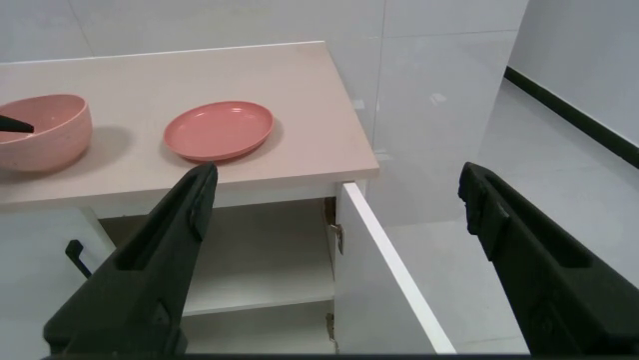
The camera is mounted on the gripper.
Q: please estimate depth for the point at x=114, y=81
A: about 72.0 cm
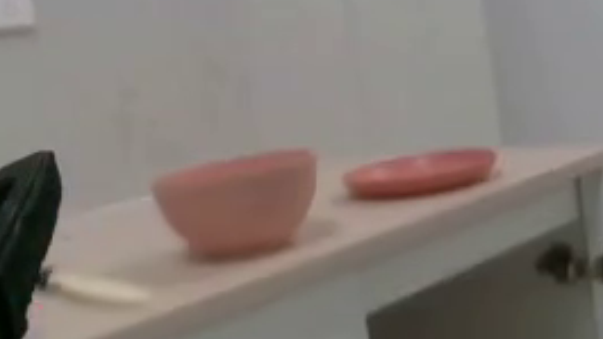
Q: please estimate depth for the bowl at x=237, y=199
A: about 59.9 cm
